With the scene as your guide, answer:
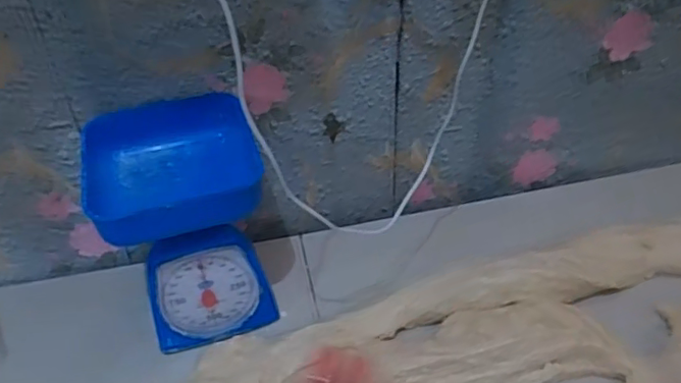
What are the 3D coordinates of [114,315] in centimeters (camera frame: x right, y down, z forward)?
(-25.8, 14.2, 68.1)

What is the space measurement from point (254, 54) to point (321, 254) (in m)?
0.250

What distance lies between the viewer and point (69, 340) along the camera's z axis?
66.0cm

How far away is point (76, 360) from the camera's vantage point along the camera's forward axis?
65.7 cm

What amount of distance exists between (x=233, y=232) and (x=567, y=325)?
32.5 cm

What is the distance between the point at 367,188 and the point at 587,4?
0.321 meters

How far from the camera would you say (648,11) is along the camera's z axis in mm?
647

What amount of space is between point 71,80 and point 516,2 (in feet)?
1.460

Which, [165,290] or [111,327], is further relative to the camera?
[111,327]

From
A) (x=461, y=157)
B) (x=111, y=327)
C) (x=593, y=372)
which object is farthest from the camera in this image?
(x=461, y=157)

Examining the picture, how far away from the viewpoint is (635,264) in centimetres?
65.0

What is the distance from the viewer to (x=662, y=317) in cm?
59.7

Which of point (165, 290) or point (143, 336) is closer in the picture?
point (165, 290)

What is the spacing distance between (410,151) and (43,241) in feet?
1.424

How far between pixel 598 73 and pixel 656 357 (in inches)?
12.83

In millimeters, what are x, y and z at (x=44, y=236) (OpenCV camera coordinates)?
(-330, 51, 665)

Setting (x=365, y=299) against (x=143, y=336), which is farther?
(x=143, y=336)

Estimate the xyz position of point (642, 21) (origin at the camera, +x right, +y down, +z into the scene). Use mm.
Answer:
(331, -186, 653)

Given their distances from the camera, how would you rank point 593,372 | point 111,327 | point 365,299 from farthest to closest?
point 111,327, point 365,299, point 593,372

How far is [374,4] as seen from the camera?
58.3cm

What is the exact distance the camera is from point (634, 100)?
72.9 cm

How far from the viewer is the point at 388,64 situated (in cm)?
63.5

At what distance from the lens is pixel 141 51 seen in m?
0.552
